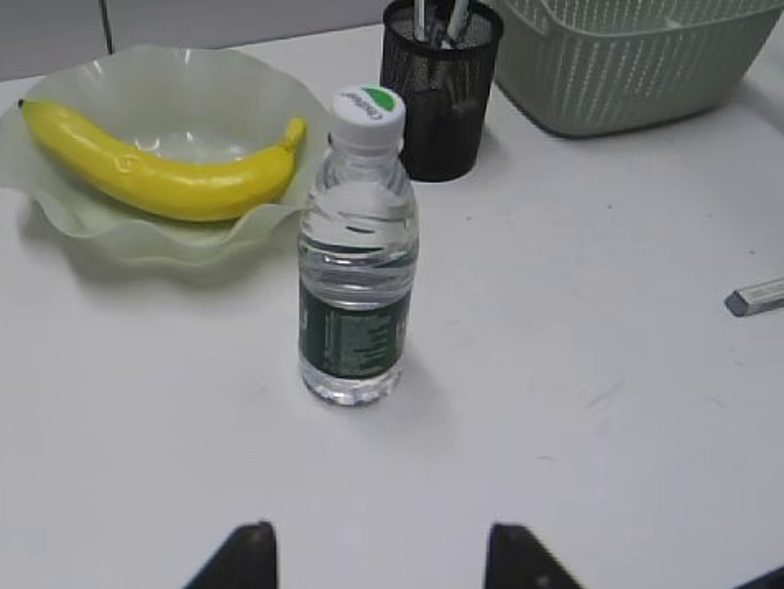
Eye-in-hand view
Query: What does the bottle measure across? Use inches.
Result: 2.2 inches.
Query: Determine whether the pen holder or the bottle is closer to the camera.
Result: The bottle.
